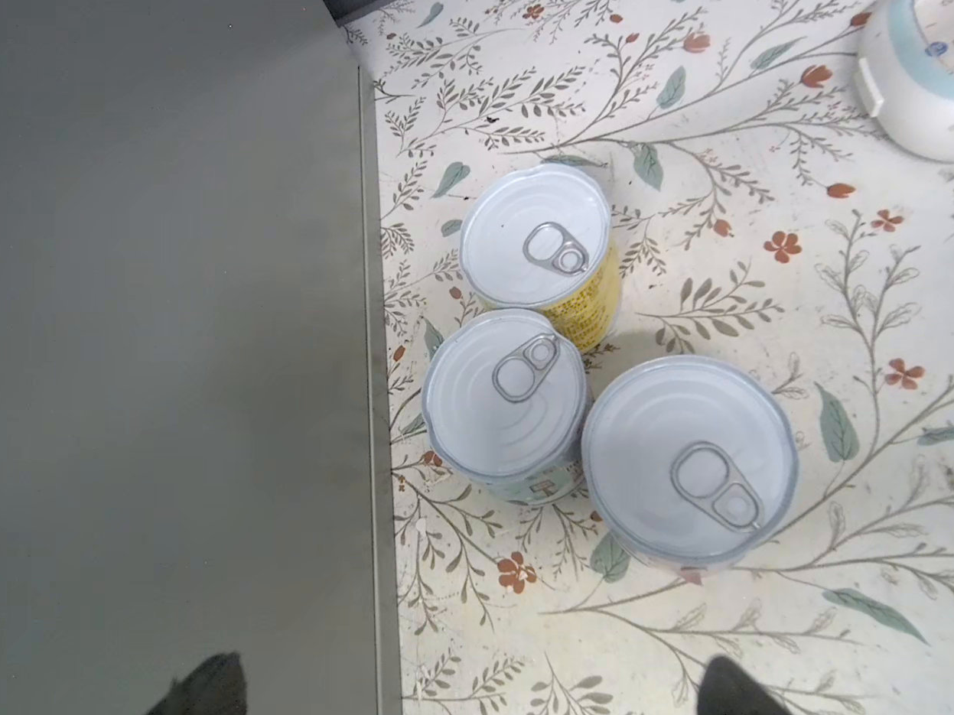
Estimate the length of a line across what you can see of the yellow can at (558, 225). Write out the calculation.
True span ≈ 7.0 cm
Opposite edges: (522, 307), (583, 173)
Span in the image = √((583 − 522)² + (307 − 173)²) = 147 px
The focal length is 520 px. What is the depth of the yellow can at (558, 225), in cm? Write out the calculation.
Depth = focal length × true span / span in the image = 520 × 7.0 / 147 = 24.8 cm
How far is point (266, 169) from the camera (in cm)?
25.4
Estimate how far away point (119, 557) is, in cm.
14.3
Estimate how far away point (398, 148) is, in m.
0.388
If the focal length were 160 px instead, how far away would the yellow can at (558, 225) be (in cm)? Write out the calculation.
Depth = focal length × true span / span in the image = 160 × 7.0 / 147 = 7.6 cm
